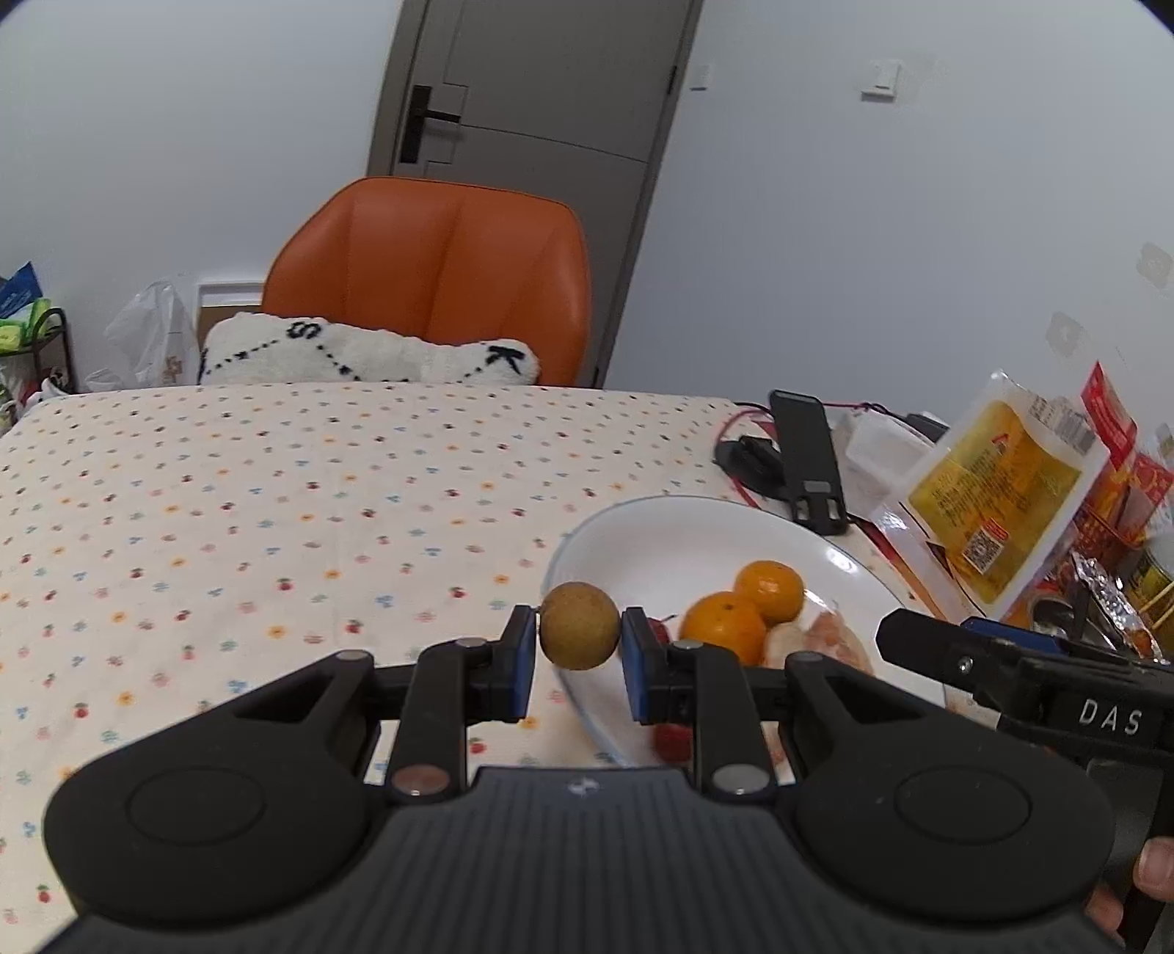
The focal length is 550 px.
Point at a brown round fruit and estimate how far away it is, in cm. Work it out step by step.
Location: (579, 625)
Edge pixels: (579, 582), (579, 671)
Span in pixels = 671 - 582 = 89 px
Actual span ≈ 2.5 cm
Depth = focal length × actual span / span in pixels = 550 × 2.5 / 89 = 15.4 cm
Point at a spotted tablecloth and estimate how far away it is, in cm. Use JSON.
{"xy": [220, 499], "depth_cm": 27.5}
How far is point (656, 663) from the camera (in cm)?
11.0
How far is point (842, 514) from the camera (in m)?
0.406
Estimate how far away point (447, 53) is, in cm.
112.6
